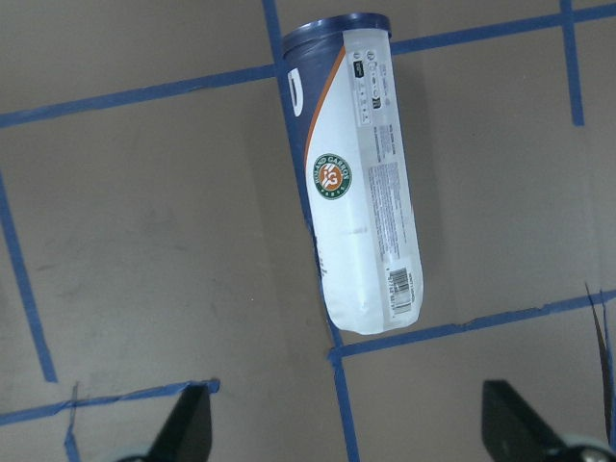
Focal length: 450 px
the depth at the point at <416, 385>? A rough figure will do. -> 396 millimeters
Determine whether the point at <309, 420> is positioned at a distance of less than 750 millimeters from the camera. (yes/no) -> Yes
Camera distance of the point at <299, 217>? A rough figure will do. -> 370 millimeters
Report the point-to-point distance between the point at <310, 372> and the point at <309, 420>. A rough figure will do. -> 45 millimeters
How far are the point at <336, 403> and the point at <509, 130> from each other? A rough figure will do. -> 276 millimeters
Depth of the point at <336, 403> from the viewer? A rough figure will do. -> 394 millimeters
